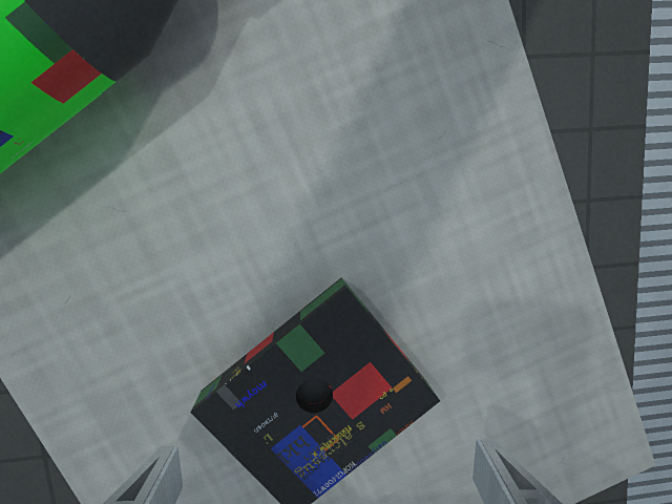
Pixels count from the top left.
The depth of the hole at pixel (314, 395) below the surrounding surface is 0.007 meters.
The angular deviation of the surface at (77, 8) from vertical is 52°.
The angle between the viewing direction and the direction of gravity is 10°.
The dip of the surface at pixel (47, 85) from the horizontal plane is 61°.
